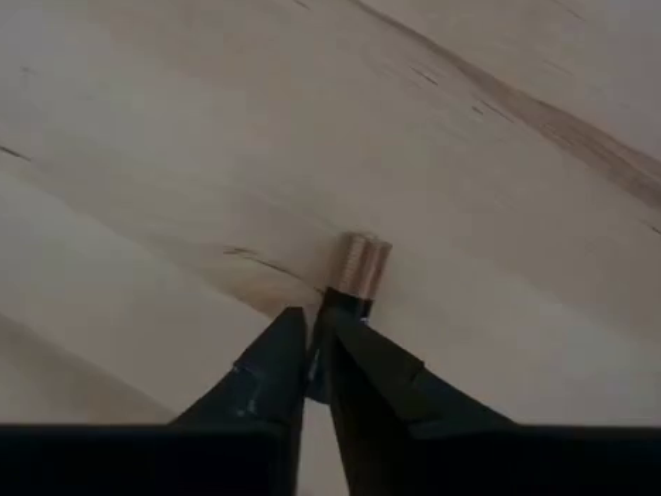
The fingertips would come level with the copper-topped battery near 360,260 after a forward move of 2.5 cm.
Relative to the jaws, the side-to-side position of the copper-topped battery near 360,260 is 1.4 cm right.
